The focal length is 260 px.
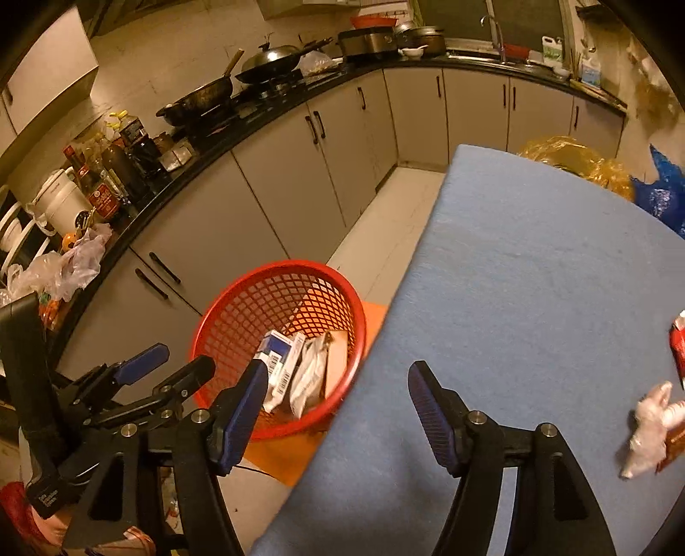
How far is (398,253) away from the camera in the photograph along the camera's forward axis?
121.9cm

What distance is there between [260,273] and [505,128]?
59.23 inches

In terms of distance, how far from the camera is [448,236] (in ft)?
0.914

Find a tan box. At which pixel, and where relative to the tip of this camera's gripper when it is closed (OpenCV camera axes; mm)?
[336,364], offset (-1, 45, 175)

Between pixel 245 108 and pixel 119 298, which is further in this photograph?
pixel 245 108

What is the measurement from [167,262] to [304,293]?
1.569 ft

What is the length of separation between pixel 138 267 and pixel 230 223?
309 mm

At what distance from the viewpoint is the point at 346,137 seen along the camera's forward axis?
41.44 inches

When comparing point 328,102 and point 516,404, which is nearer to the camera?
point 516,404

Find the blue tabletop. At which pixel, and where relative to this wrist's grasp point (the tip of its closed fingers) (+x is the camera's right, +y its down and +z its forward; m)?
(534, 278), offset (0.210, -0.054, 0.093)

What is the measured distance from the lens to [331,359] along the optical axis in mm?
308

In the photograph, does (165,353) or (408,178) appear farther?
(408,178)

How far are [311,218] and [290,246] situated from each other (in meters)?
0.158

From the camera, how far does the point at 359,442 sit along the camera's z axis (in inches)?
7.22

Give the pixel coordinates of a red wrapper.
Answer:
[677, 349]

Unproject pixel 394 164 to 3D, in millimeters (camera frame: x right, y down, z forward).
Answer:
(388, -880, 1578)

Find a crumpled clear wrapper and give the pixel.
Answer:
(648, 432)

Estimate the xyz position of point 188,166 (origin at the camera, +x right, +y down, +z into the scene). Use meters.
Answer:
(-0.382, -0.332, 0.540)

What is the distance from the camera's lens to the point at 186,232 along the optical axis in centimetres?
60.5

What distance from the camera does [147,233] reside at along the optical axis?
509 mm

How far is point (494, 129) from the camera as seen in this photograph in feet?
3.418
